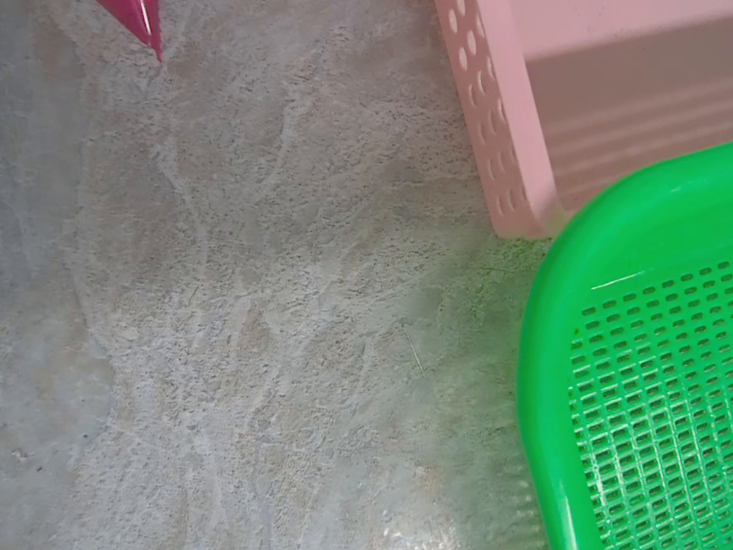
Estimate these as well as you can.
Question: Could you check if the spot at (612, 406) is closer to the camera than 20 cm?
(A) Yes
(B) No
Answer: (B)

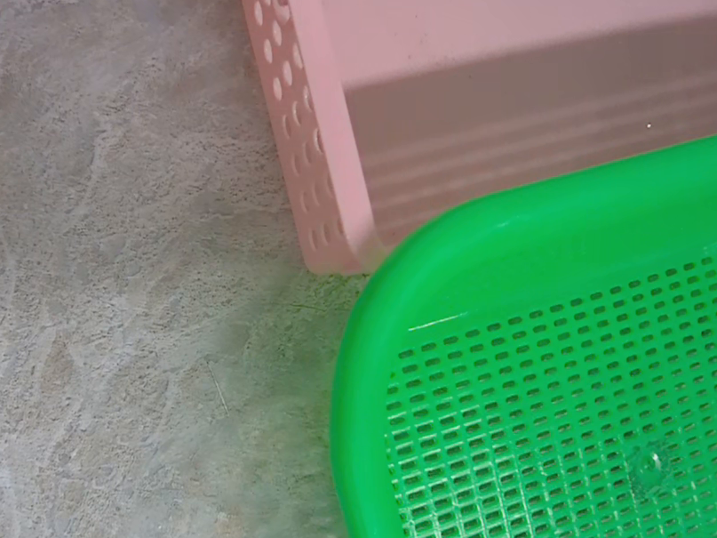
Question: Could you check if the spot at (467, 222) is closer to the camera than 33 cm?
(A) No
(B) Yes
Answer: (B)

